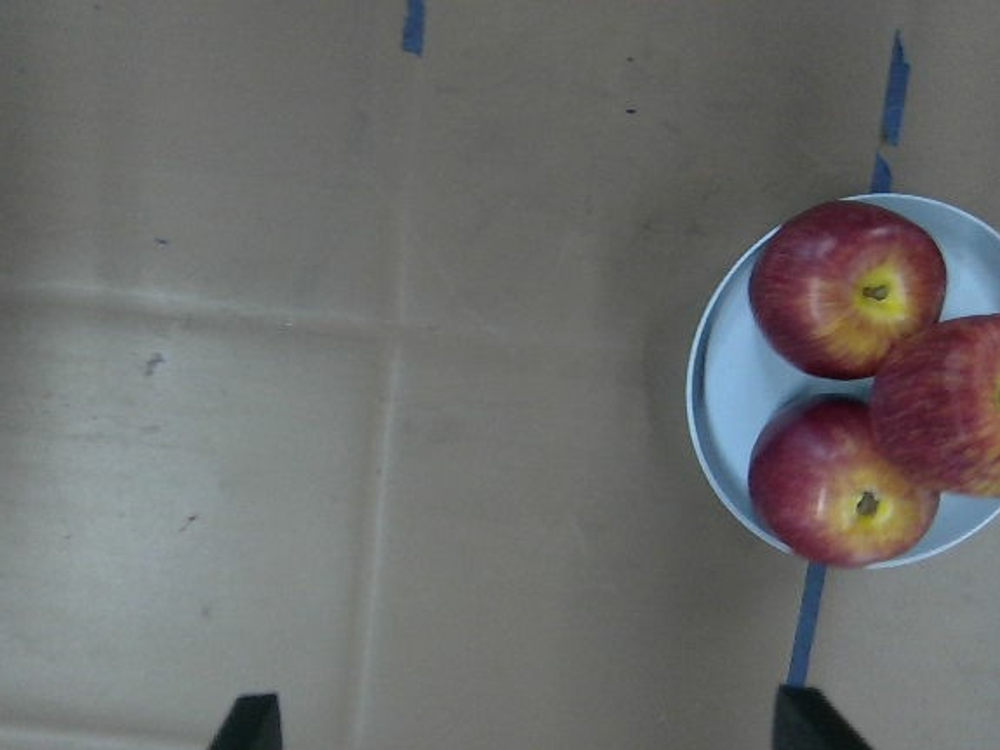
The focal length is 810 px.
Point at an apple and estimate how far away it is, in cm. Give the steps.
Location: (847, 279)
Opposite edges: (790, 219), (894, 341)
Span in the image = sqrt((894 - 790)**2 + (341 - 219)**2) = 160 px
Physical span ~ 6.7 cm
Distance = focal length * physical span / span in the image = 810 * 6.7 / 160 = 33.9 cm
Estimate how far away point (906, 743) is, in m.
0.443
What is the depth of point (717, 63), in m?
0.388
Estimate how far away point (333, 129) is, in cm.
39.2
